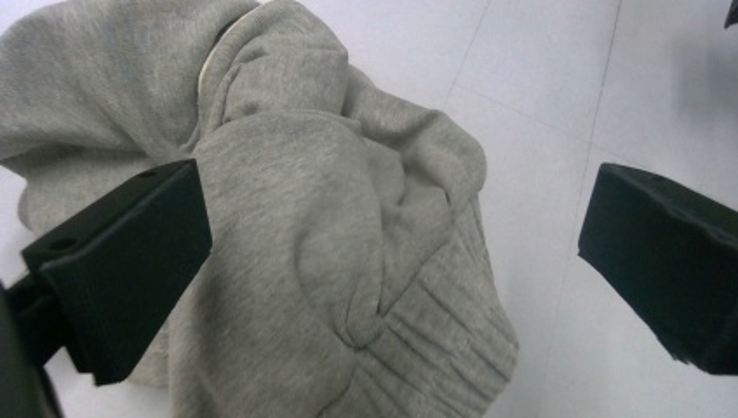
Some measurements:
The spot at pixel 394,202 is further than the spot at pixel 253,321 by how much?
A) 6.1 centimeters
B) 2.2 centimeters
C) 3.7 centimeters
C
What is the distance between the camera and the spot at pixel 164,242?
A) 7.2 centimeters
B) 3.8 centimeters
C) 13.6 centimeters
D) 25.6 centimeters
A
What distance is there between the spot at pixel 237,361 and the spot at pixel 470,192?
A) 10.4 centimeters
B) 17.5 centimeters
C) 6.1 centimeters
A
How far off is the spot at pixel 279,391 from whoever took this picture?
A) 10.4 centimeters
B) 5.3 centimeters
C) 20.6 centimeters
A
In terms of distance from the camera, by what margin does the spot at pixel 470,192 exceed the spot at pixel 237,361?
A) 4.8 centimeters
B) 3.1 centimeters
A
Estimate depth: the spot at pixel 578,225.
A) 67.3 centimeters
B) 121.0 centimeters
C) 37.4 centimeters
D) 20.8 centimeters
D
